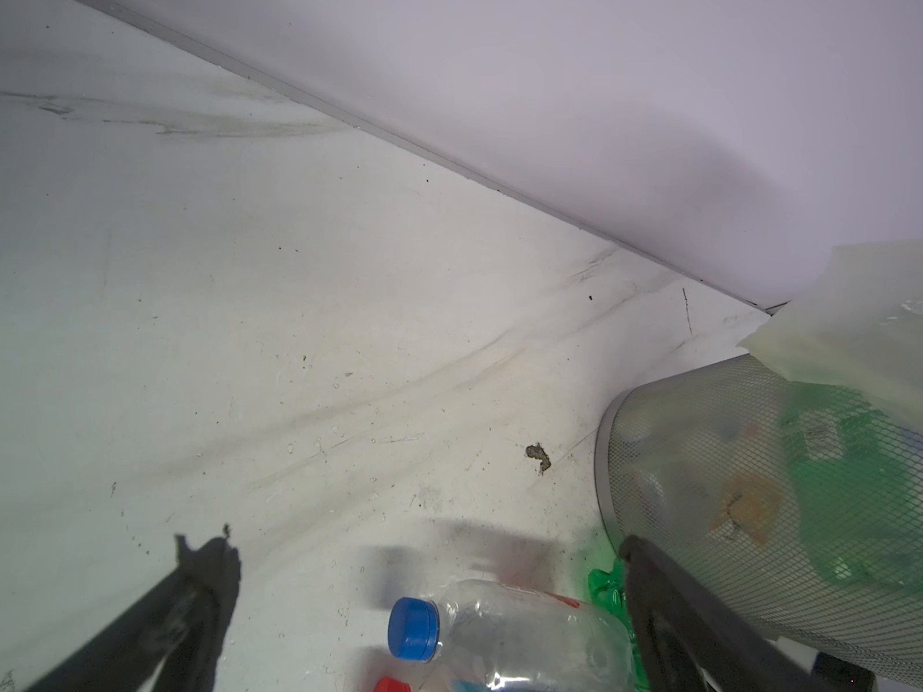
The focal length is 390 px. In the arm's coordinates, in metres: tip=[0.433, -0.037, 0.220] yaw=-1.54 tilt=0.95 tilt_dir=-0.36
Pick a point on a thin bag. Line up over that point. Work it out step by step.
Thin bag: pixel (879, 312)
Where the gripper would land: (296, 528)
Gap right in the picture ≈ 0.273 m
Gap up in the picture ≈ 0.109 m
Picture right, in the arm's axes = (cos(yaw), sin(yaw)) = (cos(-1.54), sin(-1.54)) = (0.031, -1.000)
Picture up, in the arm's axes = (-sin(yaw), cos(yaw)) = (1.000, 0.031)
Move = gap right · picture right + gap up · picture up = 0.273 · (0.031, -1.000) + 0.109 · (1.000, 0.031) = (0.117, -0.270) m
Target = tip + move = (0.433, -0.037) + (0.117, -0.270) = (0.550, -0.307) m
Distance to move = √(0.117² + (-0.270)²) = 0.294 m
Lined up already (within 0.02 m)? 0.294 ≥ 0.02, so no
